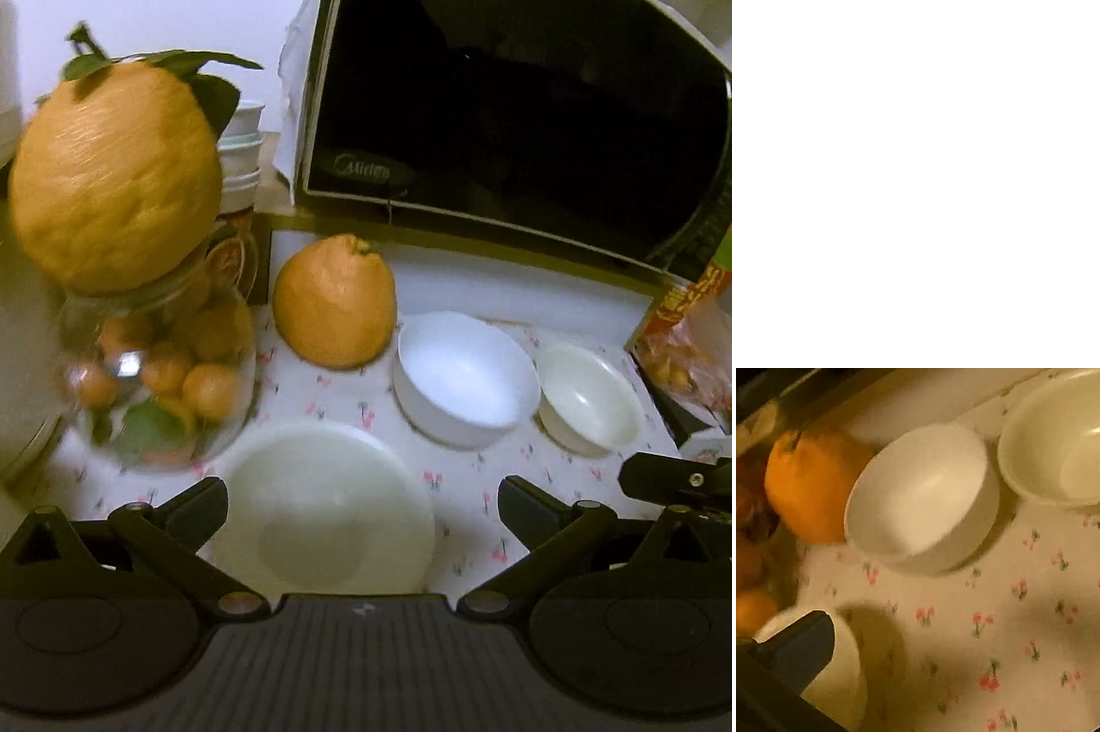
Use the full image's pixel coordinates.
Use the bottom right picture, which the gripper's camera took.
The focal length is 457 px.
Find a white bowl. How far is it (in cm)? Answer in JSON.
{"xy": [923, 497], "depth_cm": 35.0}
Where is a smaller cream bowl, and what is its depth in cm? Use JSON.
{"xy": [1091, 436], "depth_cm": 30.9}
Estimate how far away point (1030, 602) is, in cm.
26.6
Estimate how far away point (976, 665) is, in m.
0.258
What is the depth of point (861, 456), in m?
0.360
